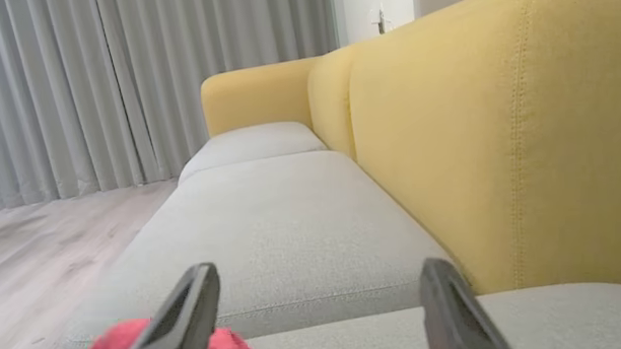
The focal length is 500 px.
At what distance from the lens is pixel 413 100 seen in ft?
2.981

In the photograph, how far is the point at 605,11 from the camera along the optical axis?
55.5cm

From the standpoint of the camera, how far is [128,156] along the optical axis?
3.636 metres

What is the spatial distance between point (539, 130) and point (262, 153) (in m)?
1.327

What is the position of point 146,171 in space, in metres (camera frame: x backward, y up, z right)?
(-3.666, 0.013, -1.187)

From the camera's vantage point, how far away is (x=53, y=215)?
3.091m

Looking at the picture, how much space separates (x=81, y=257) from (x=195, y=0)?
2088mm

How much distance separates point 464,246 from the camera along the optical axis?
0.705 m

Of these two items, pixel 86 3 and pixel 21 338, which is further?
pixel 86 3

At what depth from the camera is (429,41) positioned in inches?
33.11

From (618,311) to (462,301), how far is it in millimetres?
431

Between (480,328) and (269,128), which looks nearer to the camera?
(480,328)

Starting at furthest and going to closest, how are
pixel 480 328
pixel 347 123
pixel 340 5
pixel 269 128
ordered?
1. pixel 340 5
2. pixel 269 128
3. pixel 347 123
4. pixel 480 328

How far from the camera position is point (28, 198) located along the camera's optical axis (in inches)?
141.94

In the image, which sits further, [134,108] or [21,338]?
[134,108]

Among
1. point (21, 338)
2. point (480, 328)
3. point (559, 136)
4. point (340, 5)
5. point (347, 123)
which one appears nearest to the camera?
point (480, 328)

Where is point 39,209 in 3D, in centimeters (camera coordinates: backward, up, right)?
(-338.2, -23.9, -183.7)

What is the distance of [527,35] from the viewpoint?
0.572m

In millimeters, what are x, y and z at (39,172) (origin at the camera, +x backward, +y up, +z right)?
(-3590, 7, -1933)

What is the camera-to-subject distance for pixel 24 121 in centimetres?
353.8

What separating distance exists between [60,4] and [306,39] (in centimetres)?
165.0

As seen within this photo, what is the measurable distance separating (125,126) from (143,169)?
1.069 feet

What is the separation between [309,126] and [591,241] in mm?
2271
